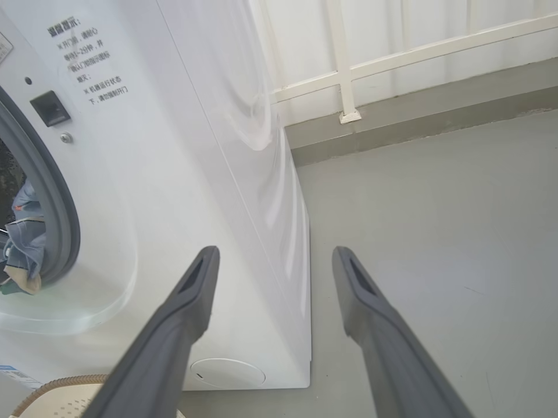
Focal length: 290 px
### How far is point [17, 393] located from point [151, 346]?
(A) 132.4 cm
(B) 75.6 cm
B

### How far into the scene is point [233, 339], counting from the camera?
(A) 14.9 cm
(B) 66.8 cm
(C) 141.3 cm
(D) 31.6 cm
D

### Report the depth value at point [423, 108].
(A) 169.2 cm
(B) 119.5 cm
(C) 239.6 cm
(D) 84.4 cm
D

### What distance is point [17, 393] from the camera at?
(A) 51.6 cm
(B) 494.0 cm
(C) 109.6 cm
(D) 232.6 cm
A

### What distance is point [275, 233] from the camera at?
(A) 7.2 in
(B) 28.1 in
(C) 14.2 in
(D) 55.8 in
C

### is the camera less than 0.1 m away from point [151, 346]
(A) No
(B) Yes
B

